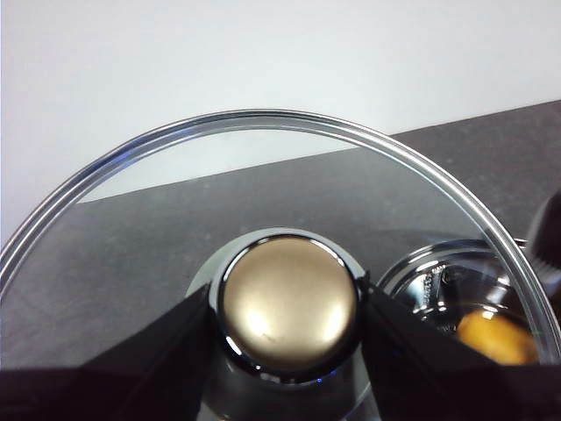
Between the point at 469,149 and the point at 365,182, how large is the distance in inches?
8.93

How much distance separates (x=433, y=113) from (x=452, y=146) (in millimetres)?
90

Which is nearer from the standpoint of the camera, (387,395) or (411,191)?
(387,395)

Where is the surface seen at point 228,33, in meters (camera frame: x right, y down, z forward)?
(-0.102, -0.309, 0.697)

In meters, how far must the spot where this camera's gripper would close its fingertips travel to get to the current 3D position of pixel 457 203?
0.096

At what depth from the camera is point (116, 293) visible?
2.104 feet

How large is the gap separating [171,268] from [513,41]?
770mm

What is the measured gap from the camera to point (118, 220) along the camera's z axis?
79.3 centimetres

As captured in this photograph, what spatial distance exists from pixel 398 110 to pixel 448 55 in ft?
0.437

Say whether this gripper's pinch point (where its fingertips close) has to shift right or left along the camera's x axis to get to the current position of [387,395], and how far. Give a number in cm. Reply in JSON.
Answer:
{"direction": "right", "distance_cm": 2.5}

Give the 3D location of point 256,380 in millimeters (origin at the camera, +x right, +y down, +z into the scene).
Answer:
(-7, 41, 97)

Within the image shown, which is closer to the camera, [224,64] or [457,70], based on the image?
[224,64]

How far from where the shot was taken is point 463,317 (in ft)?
1.332

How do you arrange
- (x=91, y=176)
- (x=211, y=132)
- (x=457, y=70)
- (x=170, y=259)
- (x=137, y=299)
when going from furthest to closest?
(x=457, y=70), (x=170, y=259), (x=137, y=299), (x=211, y=132), (x=91, y=176)

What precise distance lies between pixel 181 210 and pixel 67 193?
0.635m

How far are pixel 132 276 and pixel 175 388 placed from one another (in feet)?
2.040

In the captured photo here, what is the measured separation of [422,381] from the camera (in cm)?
8.0

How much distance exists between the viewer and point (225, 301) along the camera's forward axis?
10.4 cm

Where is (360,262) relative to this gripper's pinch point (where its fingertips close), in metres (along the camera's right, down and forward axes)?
(0.112, 0.052, 0.474)

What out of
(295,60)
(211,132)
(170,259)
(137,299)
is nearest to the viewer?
(211,132)

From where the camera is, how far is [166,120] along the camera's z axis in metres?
0.774

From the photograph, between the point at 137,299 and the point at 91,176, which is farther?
the point at 137,299

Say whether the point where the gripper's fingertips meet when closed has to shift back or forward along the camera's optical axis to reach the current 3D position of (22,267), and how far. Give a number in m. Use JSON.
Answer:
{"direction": "forward", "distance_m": 0.027}

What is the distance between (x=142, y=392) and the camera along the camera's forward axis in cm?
7.5

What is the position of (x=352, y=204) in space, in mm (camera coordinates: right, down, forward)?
(118, -11, 714)

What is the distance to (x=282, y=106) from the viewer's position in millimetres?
788

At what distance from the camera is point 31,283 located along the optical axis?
2.276ft
